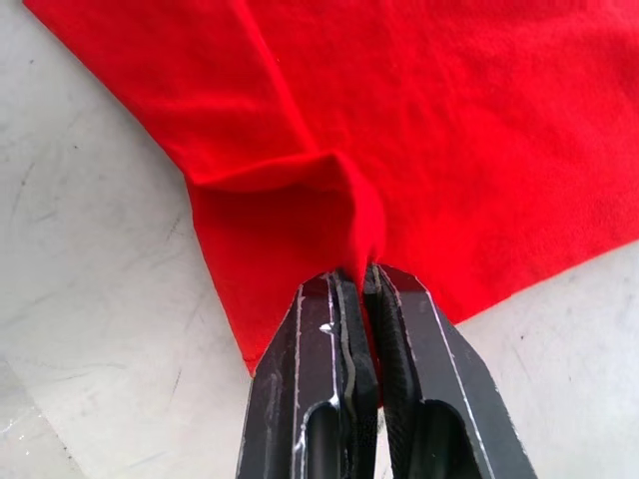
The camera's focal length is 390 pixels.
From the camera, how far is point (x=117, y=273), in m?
0.120 m
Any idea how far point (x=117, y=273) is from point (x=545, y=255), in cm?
13.8 cm
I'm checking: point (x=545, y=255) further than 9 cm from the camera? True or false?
true
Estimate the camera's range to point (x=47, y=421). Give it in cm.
12.3 cm
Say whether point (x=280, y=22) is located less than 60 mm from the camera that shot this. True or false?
false
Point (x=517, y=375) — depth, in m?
0.136 m
